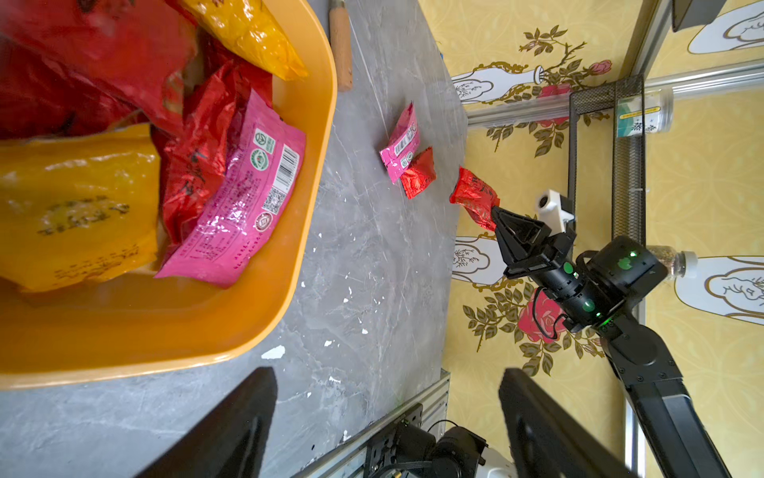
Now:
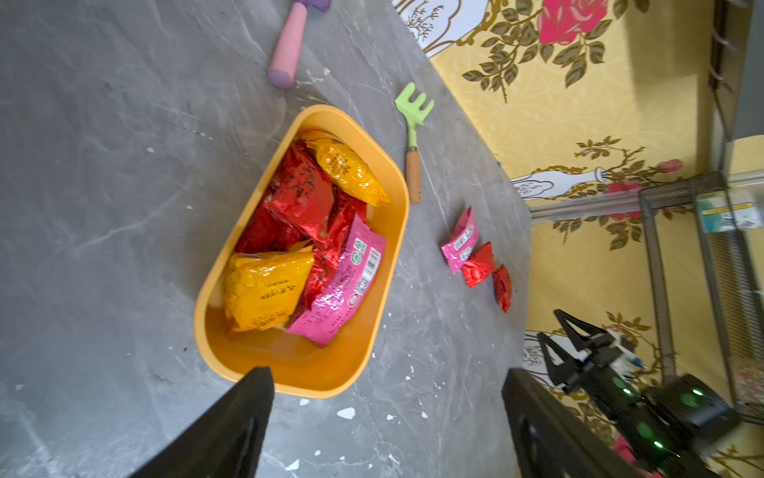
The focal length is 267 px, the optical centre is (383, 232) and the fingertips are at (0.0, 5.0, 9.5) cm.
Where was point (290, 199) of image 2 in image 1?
[61, 12]
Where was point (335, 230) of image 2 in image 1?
[210, 109]
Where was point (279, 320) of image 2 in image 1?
[136, 263]
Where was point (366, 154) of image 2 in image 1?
out of view
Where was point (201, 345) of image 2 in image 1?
out of view
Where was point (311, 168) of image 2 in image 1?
out of view
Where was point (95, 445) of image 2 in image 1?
out of view
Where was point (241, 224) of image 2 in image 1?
out of view
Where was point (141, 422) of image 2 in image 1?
out of view
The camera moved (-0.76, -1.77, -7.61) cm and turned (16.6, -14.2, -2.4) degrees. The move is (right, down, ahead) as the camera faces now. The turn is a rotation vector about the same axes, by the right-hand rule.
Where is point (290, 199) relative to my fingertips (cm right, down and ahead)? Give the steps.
Match in image 1: (61, 12)
Lens distortion: small
Without the rotation = (61, 12) rotated by (-16.6, 14.2, 2.4) degrees = (223, 139)
Parallax in x = 223 - 290 = -67 px
Pixels from centre = 223 - 383 = -160 px
Depth = (focal length * move right - pixels from centre * move ahead) / parallax = (267 * (-0.76) - (-160) * (-7.61)) / (-67) = (-202.92 - 1217.6) / (-67) = -1420.52 / (-67) = 21.2 cm
Right of the camera ≈ -7.4 cm
Down from the camera ≈ -2.4 cm
From the fingertips = (right, down, depth) - fingertips = (-7.4, -2.4, 21.2) - (0.0, 5.0, 9.5) = (-7.4, -7.4, 11.7) cm
Between the fingers? no
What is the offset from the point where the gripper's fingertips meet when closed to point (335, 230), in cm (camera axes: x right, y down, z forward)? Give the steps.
Match in image 1: (210, 109)
Lens distortion: small, but non-square pixels can throw off triangulation
Estimated depth ≈ 26.2 cm
Right of the camera = (x - centre x) * depth / focal length = (335 - 383) * 26.2 / 267 = -4.7 cm
Down from the camera = (y - centre y) * depth / focal length = (230 - 232) * 26.2 / 267 = -0.2 cm
From the fingertips = (right, down, depth) - fingertips = (-4.7, -0.2, 26.2) - (0.0, 5.0, 9.5) = (-4.7, -5.2, 16.7) cm
Between the fingers? no
